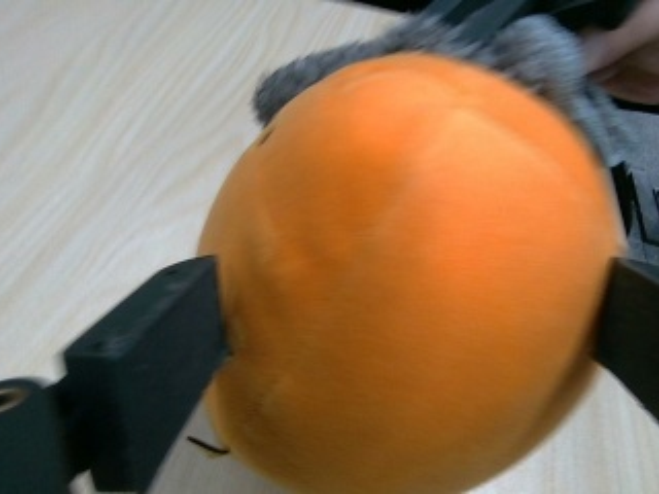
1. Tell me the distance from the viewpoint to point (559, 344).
8.0 cm.
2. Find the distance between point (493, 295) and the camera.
7.5 cm.
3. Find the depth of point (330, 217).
9.1 cm.
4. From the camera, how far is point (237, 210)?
9.4 cm.
